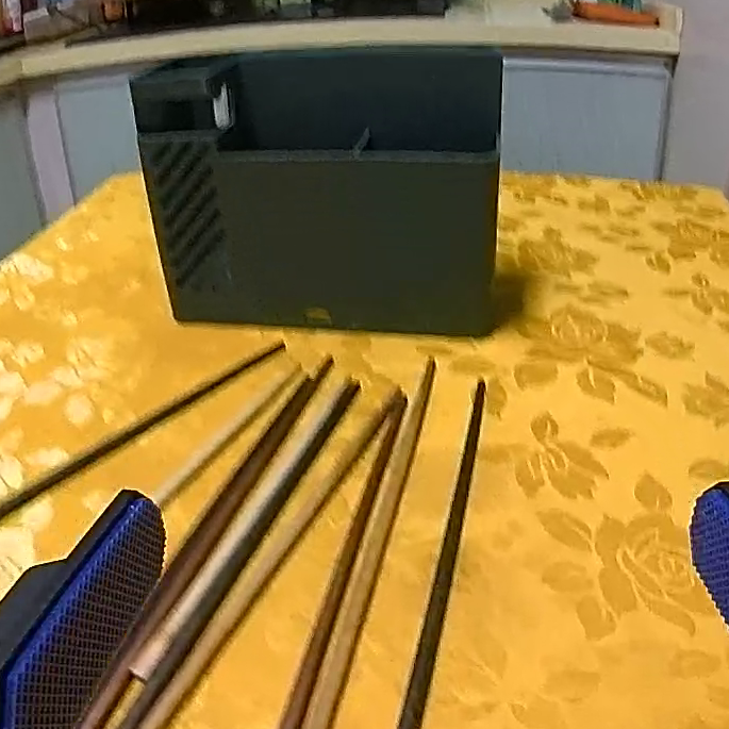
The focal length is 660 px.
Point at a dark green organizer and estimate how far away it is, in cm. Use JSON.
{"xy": [317, 189], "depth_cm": 35.2}
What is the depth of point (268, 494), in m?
0.280
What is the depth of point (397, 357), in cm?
37.8
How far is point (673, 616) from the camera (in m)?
0.225
